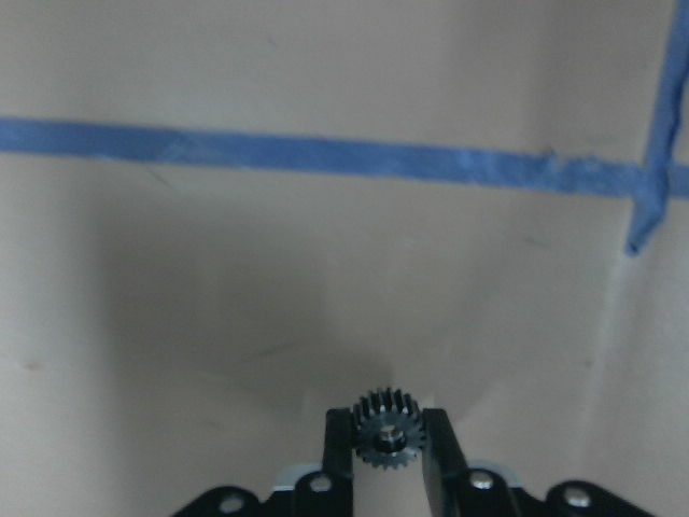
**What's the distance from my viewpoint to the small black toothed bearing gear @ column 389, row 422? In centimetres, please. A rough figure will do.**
14

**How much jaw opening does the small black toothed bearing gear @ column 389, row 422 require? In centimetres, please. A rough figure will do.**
2

